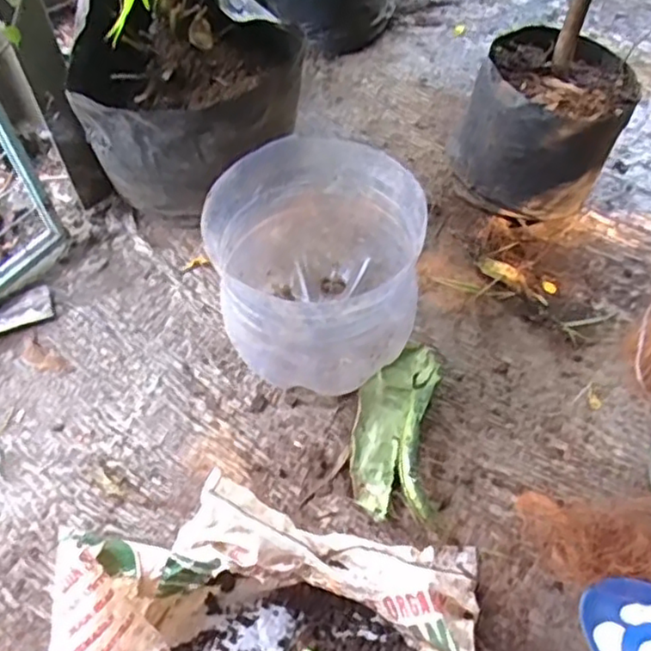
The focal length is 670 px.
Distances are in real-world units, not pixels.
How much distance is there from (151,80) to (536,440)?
683 millimetres

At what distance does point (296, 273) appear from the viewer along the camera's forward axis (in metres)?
0.960

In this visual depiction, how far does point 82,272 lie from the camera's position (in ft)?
3.233

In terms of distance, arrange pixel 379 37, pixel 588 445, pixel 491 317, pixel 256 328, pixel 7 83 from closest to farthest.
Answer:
pixel 256 328, pixel 588 445, pixel 491 317, pixel 7 83, pixel 379 37

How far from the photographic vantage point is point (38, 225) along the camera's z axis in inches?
40.73

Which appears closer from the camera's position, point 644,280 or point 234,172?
point 234,172

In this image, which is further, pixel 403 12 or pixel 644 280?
pixel 403 12

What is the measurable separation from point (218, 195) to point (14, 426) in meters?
0.405

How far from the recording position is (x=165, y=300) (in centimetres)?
96.2

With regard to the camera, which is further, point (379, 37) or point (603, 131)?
point (379, 37)

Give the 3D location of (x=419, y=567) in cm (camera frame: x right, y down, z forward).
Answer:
(10.1, 26.1, 71.9)

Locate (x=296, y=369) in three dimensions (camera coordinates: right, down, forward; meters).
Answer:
(-0.034, 0.051, 0.780)

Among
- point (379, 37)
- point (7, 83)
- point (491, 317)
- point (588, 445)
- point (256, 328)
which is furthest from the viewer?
point (379, 37)

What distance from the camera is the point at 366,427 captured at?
826mm

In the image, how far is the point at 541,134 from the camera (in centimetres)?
85.6

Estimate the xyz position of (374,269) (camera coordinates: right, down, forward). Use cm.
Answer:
(7.0, -8.0, 95.4)

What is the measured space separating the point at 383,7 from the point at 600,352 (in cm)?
78.3

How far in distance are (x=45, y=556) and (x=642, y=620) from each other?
2.096ft

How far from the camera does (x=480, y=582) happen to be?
74.0 centimetres

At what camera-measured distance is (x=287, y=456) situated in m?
0.831

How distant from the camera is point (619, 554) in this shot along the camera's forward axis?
0.676m

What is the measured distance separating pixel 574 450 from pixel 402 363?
0.240 meters

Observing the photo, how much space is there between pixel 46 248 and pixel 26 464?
0.334 meters
